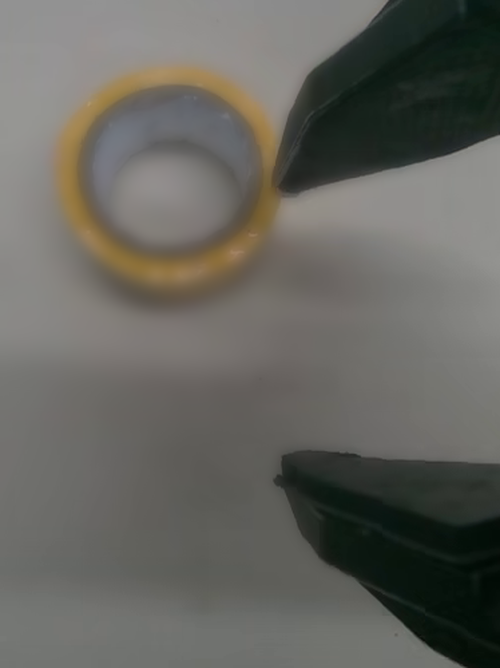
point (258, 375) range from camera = 11.3 centimetres.
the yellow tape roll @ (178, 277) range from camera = 10.0 centimetres.
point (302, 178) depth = 10.4 centimetres.
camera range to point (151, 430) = 10.9 centimetres.
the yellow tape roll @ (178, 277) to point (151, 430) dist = 3.3 centimetres.
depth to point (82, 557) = 10.4 centimetres.
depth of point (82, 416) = 10.9 centimetres.
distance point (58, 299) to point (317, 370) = 5.8 centimetres.
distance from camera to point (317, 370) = 11.4 centimetres.
